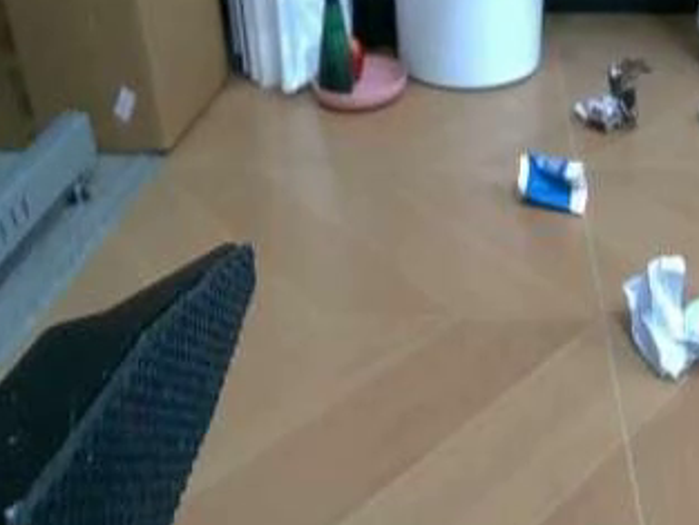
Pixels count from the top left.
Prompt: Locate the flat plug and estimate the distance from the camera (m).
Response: There isn't a flat plug in this view.

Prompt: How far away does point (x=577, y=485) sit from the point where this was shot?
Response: 0.75m

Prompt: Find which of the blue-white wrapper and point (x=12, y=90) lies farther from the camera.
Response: point (x=12, y=90)

